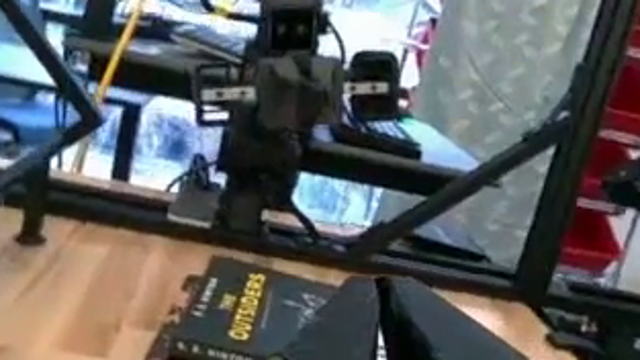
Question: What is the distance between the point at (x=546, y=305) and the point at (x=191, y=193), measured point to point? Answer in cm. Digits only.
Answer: 46

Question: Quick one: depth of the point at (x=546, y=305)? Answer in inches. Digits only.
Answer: 32

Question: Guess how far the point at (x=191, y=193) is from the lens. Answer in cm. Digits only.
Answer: 80

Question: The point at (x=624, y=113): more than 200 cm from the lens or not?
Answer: yep

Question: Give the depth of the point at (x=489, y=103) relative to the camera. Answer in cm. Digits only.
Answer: 288

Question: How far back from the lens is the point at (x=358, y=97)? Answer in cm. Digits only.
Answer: 63

